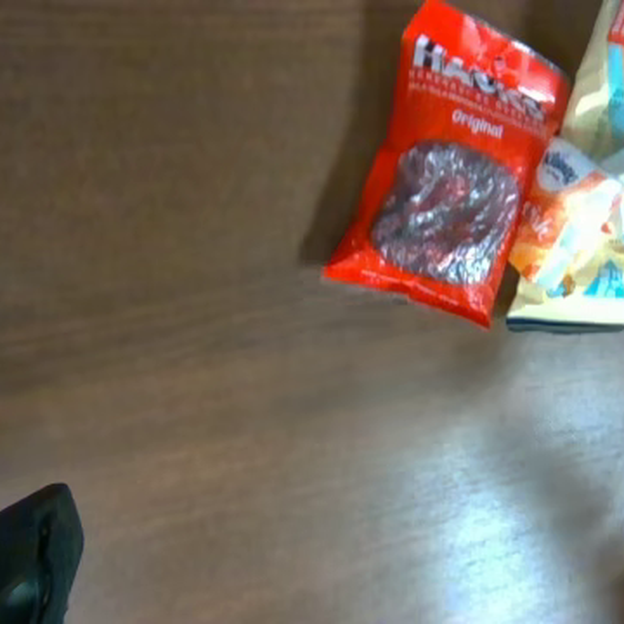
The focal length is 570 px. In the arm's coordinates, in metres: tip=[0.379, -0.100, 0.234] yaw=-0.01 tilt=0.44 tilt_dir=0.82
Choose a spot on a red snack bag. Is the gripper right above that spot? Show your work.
Red snack bag: at (481, 97)
Spot straight below the gripper: (231, 313)
Offset right in the image ≈ 0.135 m
Offset up in the image ≈ 0.122 m
Image right, in the arm's axes = (cos(yaw), sin(yaw)) = (cos(-0.01), sin(-0.01)) = (1.000, -0.010)
Image up, in the arm's axes = (-sin(yaw), cos(yaw)) = (0.010, 1.000)
Move = offset right × image right + offset up × image up = 0.135 × (1.000, -0.010) + 0.122 × (0.010, 1.000) = (0.136, 0.121) m
New position = tip + move = (0.379, -0.100) + (0.136, 0.121) = (0.515, 0.021) m
Length of the move = √(0.136² + 0.121²) = 0.182 m
Lined up (within 0.02 m)? 0.182 ≥ 0.02, so no
